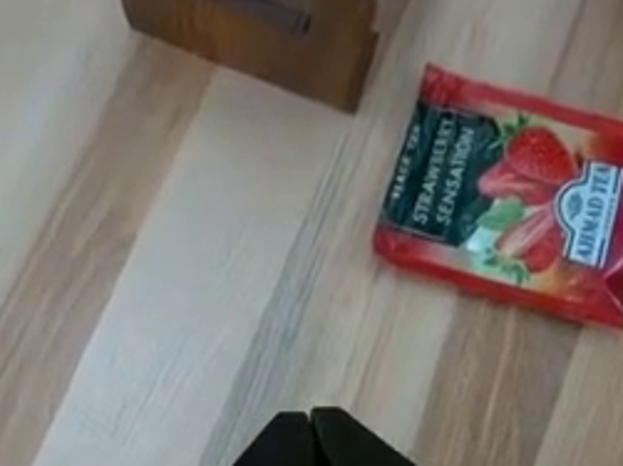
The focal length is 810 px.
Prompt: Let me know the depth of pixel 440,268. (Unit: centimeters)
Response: 23.8 cm

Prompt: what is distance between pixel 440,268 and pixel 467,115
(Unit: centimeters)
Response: 5.0 cm

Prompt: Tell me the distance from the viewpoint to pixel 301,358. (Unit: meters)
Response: 0.232 m

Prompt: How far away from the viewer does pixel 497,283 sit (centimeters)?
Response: 23.7 cm

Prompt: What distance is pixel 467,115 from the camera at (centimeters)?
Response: 25.4 cm

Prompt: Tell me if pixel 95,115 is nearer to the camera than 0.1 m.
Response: no

